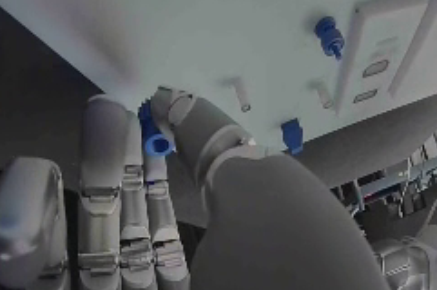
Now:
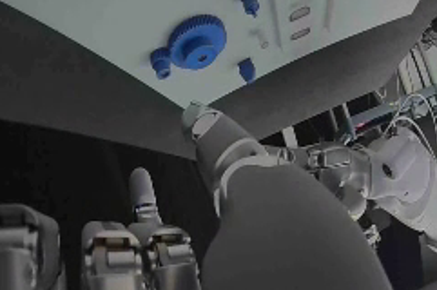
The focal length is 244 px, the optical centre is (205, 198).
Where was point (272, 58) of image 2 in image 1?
[322, 123]
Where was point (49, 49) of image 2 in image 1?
[13, 58]
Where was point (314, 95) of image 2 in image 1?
[341, 168]
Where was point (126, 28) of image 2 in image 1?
[139, 39]
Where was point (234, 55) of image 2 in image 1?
[282, 112]
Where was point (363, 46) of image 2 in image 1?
[409, 116]
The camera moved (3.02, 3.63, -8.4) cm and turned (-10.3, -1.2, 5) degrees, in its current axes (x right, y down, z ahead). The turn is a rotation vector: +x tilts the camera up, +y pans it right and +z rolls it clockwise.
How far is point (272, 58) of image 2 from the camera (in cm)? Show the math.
Match in image 1: (322, 123)
Lens distortion: too large to triangulate
Depth by eye ≈ 30.7 cm
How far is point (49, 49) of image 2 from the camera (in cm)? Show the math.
Match in image 1: (13, 58)
Lens distortion: too large to triangulate
Depth by eye ≈ 17.3 cm
